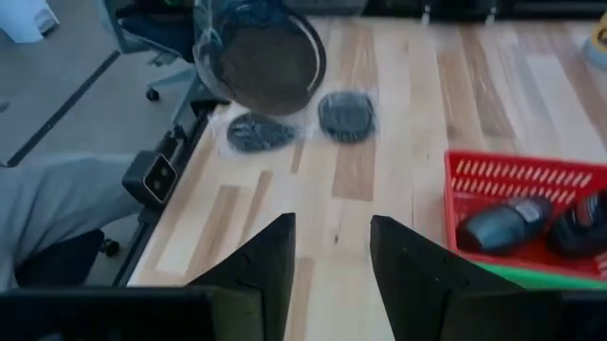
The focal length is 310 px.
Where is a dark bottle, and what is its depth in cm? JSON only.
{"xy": [508, 224], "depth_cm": 26.9}
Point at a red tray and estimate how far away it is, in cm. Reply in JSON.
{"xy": [487, 178], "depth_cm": 31.5}
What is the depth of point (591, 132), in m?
0.376
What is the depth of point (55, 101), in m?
1.927
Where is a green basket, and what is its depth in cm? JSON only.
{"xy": [532, 279], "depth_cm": 22.8}
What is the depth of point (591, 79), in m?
0.433
